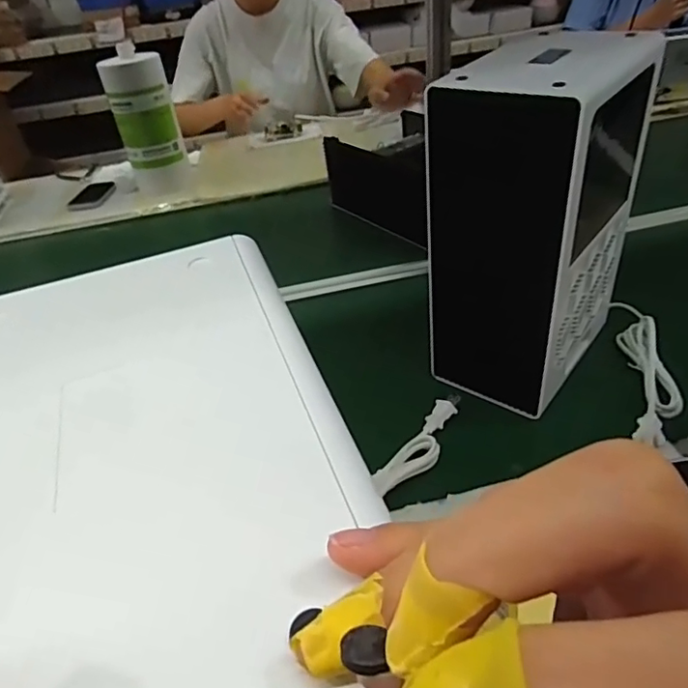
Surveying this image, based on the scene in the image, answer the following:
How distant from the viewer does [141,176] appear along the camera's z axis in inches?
49.75

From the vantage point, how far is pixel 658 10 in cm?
153.5

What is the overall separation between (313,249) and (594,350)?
2.289 ft

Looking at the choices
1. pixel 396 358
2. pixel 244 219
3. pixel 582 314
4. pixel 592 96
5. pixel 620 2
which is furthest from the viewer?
pixel 620 2

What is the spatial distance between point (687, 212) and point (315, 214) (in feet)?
2.278

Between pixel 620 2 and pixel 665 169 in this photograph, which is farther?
pixel 620 2

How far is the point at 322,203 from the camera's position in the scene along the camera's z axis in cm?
118.9

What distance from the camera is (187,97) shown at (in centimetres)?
153.2

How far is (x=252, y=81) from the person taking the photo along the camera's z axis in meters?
1.509

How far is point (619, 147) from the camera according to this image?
54.8 cm

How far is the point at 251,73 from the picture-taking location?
4.914 feet

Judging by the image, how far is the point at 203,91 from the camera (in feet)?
5.006

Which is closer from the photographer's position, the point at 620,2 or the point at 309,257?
the point at 309,257

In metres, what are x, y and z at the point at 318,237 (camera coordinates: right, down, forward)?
(-0.056, -0.235, 1.225)

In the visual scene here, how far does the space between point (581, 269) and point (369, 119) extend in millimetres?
1007

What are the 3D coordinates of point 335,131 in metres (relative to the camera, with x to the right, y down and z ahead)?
(-0.021, -0.548, 1.438)

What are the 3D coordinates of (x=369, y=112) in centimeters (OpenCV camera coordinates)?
(6.6, -60.0, 144.3)

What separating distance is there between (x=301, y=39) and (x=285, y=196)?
1.805 ft

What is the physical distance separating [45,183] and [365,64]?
2.922 ft

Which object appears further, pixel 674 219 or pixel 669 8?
pixel 669 8

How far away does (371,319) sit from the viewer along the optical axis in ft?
2.505

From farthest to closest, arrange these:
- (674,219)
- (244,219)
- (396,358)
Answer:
1. (244,219)
2. (674,219)
3. (396,358)

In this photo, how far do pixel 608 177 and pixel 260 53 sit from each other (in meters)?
1.207
